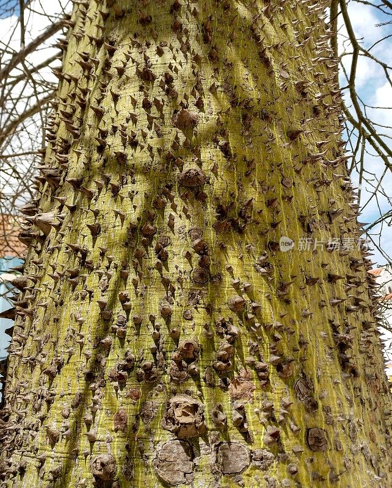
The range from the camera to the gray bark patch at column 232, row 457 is 1.02 meters.
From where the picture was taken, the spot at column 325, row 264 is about 1.27 meters away.
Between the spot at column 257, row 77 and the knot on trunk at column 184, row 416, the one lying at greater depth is the spot at column 257, row 77.
